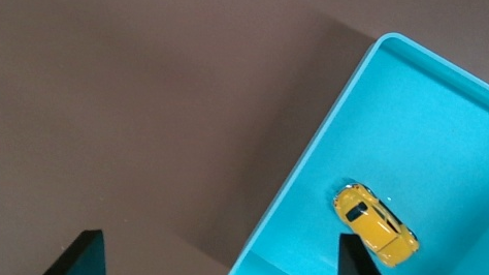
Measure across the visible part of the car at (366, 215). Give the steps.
Real size ≈ 10.3 cm
Opposite edges: (342, 189), (407, 258)
Size in pixels = √((407 - 342)² + (258 - 189)²) = 95 px
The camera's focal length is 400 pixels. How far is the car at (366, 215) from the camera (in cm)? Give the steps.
Depth = focal length × real size / size in pixels = 400 × 10.3 / 95 = 43.4 cm
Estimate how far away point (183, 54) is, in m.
0.47
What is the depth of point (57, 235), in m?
0.55
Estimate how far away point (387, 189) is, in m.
0.46
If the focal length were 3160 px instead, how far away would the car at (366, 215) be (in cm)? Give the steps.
Depth = focal length × real size / size in pixels = 3160 × 10.3 / 95 = 342.6 cm
